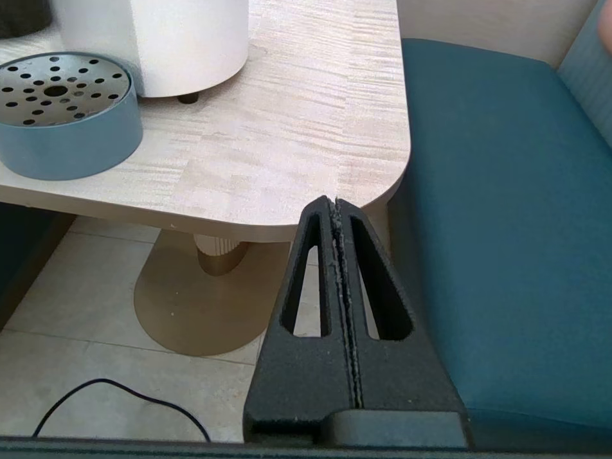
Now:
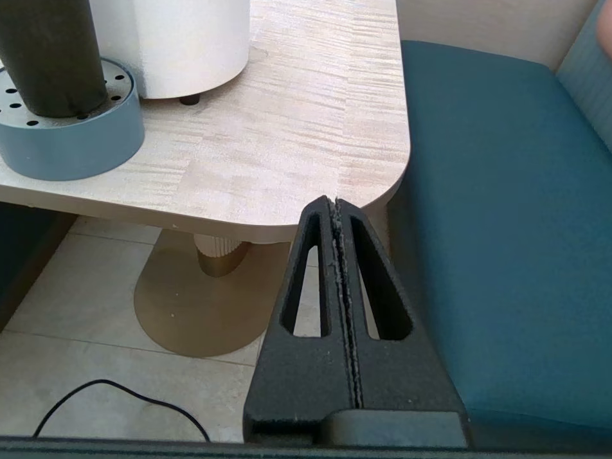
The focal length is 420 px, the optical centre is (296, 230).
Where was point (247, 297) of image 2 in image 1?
[247, 296]
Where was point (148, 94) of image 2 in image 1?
[146, 92]
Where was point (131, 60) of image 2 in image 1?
[129, 58]
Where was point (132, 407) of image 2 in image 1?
[132, 406]
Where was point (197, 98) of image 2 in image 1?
[195, 96]
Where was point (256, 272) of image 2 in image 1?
[256, 271]
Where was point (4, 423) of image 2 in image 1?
[3, 423]
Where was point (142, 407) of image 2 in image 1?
[142, 406]
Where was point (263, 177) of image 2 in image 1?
[262, 177]
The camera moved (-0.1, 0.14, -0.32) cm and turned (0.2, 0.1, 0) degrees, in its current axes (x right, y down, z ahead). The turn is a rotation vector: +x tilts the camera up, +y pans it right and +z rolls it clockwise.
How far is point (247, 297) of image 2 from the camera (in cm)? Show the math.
In image 1: (247, 296)
Lens distortion: small
Corrected for the turn = (247, 296) rotated by (-0.2, -0.1, 0) degrees = (246, 298)
Shift in x = 246 - 247 = -1 px, too small to triangulate
Estimated depth ~ 108.6 cm
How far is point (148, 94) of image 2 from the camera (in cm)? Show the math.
In image 1: (146, 92)
Lens distortion: small
Corrected for the turn = (146, 92) rotated by (-0.2, -0.1, 0) degrees = (145, 94)
Shift in x = 145 - 148 = -3 px, too small to triangulate
Estimated depth ~ 39.8 cm
